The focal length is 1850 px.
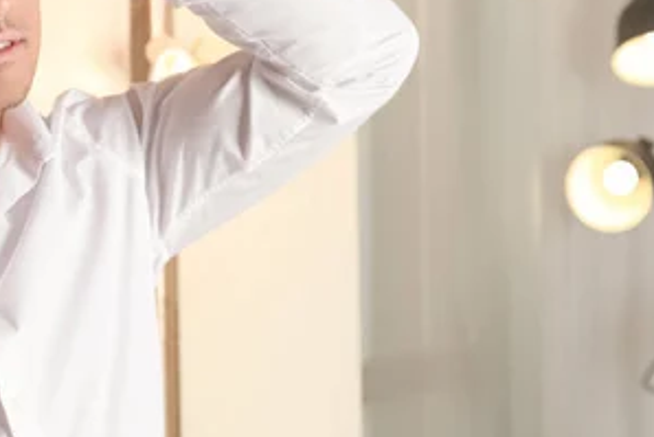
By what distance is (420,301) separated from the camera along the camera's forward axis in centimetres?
242

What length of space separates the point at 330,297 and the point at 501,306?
0.26 meters

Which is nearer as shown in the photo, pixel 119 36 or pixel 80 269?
pixel 80 269

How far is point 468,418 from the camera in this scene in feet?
7.80

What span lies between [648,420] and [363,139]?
0.54 metres

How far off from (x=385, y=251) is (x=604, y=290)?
0.32 m

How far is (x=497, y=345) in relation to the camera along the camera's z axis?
92.9 inches

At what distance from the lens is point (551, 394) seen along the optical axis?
2320 millimetres

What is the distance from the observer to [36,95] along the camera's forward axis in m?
2.52

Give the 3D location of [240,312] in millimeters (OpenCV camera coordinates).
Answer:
(-121, 132, 2592)

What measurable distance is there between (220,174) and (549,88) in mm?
655

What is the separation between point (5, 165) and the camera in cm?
170

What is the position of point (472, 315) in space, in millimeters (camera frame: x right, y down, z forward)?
(186, 123, 2376)

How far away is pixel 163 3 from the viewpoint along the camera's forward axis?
8.55ft

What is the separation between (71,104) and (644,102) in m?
0.76

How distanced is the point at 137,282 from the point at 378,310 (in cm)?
76

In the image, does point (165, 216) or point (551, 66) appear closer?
point (165, 216)

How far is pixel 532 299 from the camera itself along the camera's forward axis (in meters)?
2.34

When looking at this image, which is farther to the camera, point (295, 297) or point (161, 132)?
point (295, 297)

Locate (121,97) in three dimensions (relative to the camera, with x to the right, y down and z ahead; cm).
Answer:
(-20, -12, 182)

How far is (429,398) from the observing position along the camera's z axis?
7.93 ft
